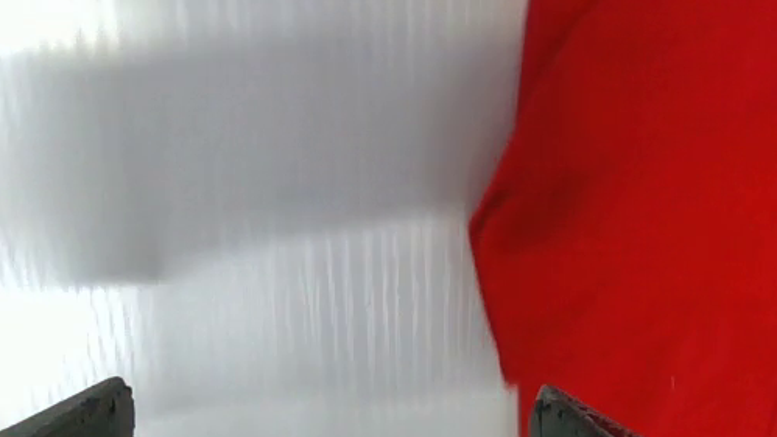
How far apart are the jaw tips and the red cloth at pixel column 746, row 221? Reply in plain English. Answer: The red cloth at pixel column 746, row 221 sits 14.6 centimetres from the gripper's fingertips.
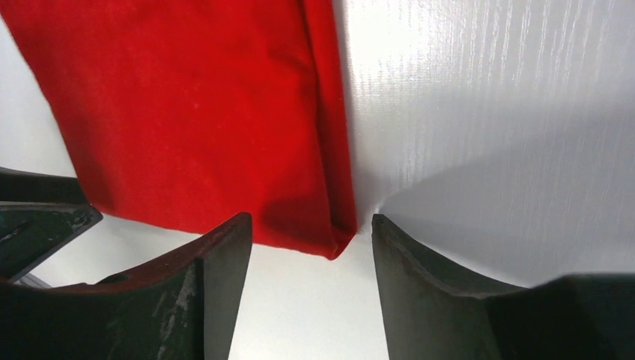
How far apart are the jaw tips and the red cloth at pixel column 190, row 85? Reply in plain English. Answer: The red cloth at pixel column 190, row 85 sits 9.4 centimetres from the gripper's fingertips.
